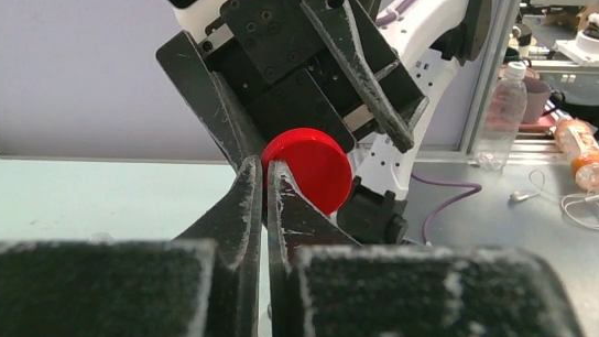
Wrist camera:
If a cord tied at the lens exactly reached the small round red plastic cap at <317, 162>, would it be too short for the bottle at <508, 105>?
Yes.
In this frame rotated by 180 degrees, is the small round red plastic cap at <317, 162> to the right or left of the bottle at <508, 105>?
Right.
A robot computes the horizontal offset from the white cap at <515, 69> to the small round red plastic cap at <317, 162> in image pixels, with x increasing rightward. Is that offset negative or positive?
Negative.
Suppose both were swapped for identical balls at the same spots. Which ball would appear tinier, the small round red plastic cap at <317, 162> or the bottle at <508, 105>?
The bottle.
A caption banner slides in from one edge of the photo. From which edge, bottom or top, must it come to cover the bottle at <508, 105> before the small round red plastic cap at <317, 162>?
Top.
